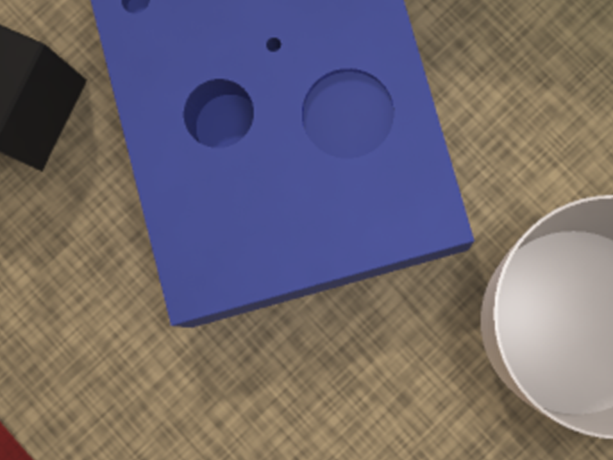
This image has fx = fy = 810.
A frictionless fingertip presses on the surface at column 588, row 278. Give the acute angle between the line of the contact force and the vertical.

0 deg

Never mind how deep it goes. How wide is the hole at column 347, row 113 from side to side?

2 in

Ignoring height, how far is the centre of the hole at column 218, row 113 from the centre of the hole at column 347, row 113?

3 in

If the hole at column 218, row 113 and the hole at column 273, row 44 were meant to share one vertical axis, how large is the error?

2 in

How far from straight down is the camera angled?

11 deg

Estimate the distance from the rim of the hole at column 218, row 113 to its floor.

1 in

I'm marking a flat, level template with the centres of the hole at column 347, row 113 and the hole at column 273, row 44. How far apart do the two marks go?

2 in

